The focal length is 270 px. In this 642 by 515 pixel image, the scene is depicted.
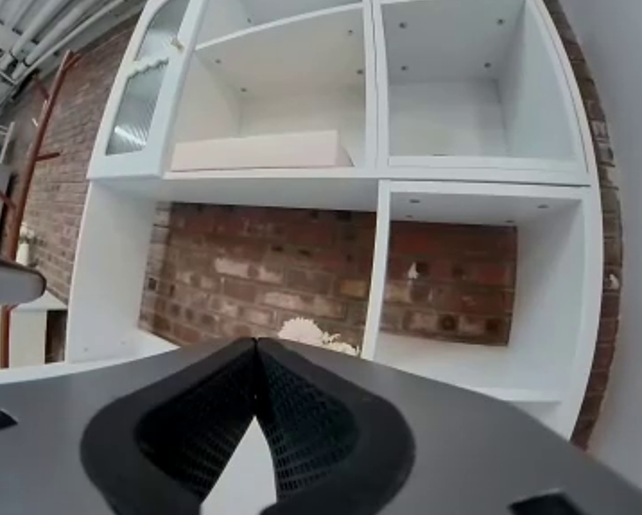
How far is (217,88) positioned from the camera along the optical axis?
0.56 meters

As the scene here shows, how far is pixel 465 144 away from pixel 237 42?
539 mm

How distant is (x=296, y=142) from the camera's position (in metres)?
0.38

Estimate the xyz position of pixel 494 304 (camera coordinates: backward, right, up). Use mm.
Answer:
(-587, 383, -111)

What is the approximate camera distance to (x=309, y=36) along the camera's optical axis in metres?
0.44

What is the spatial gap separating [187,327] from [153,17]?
979 millimetres

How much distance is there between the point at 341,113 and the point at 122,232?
68.7cm

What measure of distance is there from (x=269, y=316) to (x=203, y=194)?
362mm

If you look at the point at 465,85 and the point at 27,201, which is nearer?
the point at 465,85

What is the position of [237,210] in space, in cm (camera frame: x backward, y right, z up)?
(-75.2, -23.9, 13.3)

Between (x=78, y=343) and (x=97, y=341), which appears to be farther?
(x=97, y=341)

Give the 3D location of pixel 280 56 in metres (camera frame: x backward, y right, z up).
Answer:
(-0.495, -0.072, 0.441)

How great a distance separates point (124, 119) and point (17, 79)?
3163 millimetres

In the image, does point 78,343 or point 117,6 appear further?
point 117,6

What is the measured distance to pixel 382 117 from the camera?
35.2cm

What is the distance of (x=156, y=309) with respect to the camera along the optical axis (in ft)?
2.68

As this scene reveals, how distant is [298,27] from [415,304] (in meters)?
0.63

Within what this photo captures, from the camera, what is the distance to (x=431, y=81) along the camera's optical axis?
0.56 meters

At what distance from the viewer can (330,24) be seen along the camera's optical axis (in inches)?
15.82

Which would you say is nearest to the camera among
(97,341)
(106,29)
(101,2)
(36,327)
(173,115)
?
(173,115)

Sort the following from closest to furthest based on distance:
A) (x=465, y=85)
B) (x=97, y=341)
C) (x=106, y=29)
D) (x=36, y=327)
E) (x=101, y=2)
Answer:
(x=465, y=85) < (x=97, y=341) < (x=36, y=327) < (x=101, y=2) < (x=106, y=29)

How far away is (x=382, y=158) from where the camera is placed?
35.2cm

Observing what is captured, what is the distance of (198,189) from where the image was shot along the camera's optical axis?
531 mm
